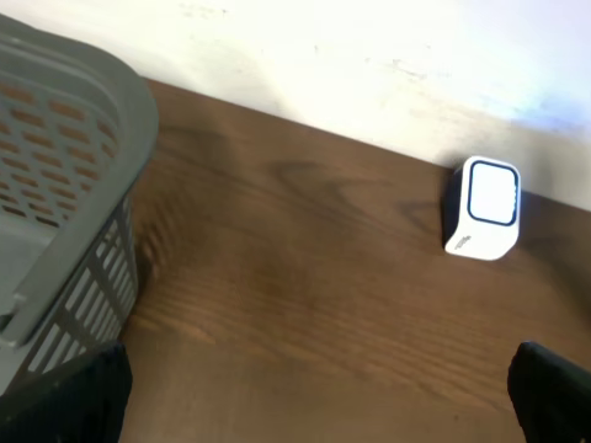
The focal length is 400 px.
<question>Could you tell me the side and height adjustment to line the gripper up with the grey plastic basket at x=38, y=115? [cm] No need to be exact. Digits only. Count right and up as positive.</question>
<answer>-22, 1</answer>
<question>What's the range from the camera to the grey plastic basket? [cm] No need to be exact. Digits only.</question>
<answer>31</answer>
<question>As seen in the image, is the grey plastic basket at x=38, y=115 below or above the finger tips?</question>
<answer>above</answer>
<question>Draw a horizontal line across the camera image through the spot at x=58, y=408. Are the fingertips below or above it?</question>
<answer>above</answer>
